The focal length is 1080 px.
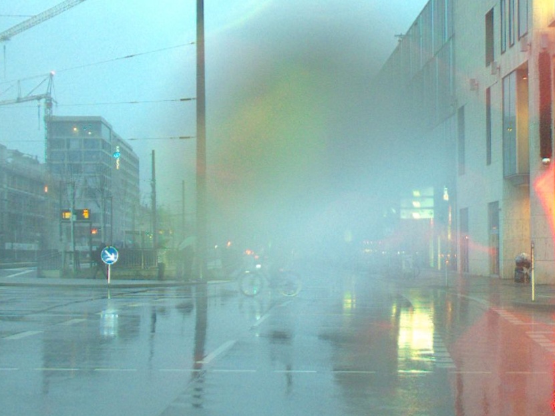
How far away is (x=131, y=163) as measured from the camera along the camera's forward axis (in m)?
39.6

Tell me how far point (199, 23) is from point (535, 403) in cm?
2081

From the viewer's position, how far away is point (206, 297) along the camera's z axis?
4532cm

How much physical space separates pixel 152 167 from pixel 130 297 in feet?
15.0

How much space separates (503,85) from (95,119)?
20.9 meters

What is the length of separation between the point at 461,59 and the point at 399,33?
6.36m

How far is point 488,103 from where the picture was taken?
54.6 meters

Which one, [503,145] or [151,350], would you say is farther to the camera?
[503,145]

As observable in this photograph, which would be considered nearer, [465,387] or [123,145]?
[123,145]

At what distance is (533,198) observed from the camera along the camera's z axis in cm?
4531

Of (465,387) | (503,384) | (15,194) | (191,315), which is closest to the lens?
(15,194)

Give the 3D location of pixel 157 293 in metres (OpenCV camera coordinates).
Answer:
(-4.37, 2.99, 39.66)

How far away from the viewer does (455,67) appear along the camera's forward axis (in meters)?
64.5

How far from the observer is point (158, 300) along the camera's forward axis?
39.6 meters

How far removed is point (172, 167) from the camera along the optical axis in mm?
39722

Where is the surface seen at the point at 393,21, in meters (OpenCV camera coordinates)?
(6.02, -9.27, 56.11)

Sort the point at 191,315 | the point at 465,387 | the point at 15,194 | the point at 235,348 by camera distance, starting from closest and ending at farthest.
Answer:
1. the point at 235,348
2. the point at 15,194
3. the point at 191,315
4. the point at 465,387

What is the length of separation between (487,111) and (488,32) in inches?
149

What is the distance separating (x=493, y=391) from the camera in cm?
5197

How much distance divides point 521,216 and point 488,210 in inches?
141

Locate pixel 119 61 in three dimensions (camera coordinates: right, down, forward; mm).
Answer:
(-6728, -5952, 46645)

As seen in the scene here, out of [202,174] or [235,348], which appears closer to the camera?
[235,348]

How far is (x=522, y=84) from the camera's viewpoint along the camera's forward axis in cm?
4854
